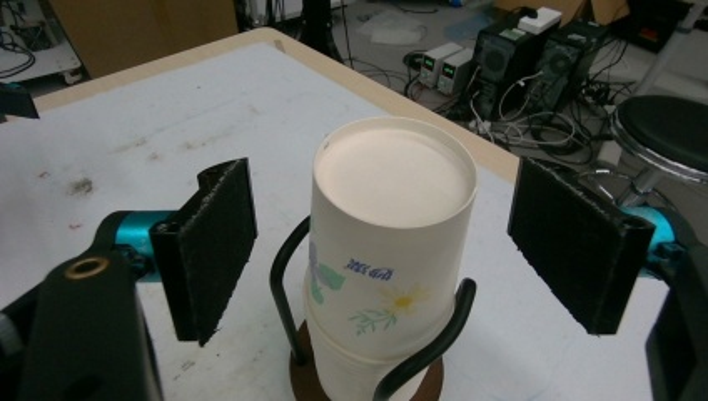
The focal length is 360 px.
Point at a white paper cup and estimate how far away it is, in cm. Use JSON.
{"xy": [394, 186], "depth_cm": 12.3}
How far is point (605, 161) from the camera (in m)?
1.321
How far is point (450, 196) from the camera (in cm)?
12.1
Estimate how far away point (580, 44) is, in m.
1.414
